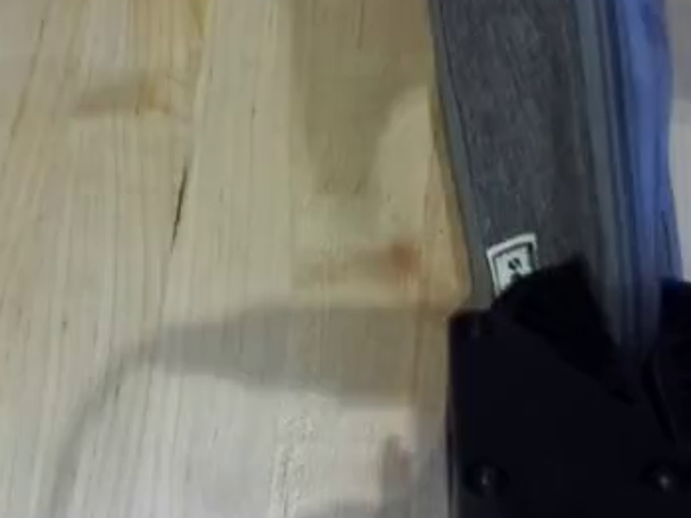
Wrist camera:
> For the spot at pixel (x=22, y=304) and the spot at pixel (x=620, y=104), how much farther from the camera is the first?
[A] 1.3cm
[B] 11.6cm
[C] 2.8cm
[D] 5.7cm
[B]
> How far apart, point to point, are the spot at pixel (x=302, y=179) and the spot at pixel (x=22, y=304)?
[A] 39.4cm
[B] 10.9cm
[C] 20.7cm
[B]
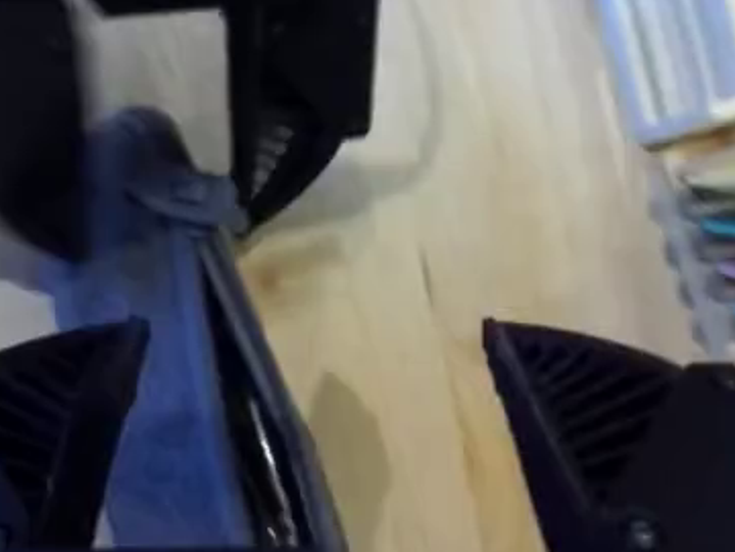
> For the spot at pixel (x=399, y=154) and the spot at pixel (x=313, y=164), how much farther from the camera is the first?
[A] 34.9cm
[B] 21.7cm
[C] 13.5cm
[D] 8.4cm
[C]
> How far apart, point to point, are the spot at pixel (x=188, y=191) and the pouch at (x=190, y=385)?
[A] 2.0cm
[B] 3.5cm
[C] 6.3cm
[C]
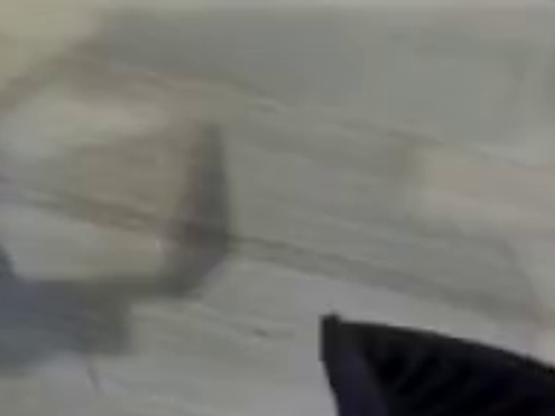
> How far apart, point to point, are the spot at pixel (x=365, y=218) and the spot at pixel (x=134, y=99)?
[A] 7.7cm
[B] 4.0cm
[A]
